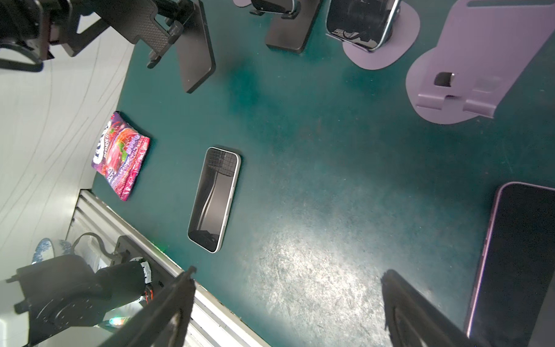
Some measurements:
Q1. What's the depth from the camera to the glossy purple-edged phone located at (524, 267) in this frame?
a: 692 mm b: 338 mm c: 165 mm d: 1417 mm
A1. c

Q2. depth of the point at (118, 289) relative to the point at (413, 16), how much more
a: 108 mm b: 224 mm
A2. a

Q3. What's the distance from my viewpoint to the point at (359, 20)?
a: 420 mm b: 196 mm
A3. b

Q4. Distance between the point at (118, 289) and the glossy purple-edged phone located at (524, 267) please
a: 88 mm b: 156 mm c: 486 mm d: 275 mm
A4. c

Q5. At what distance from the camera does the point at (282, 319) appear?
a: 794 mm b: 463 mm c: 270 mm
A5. c

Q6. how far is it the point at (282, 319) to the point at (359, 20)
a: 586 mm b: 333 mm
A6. b

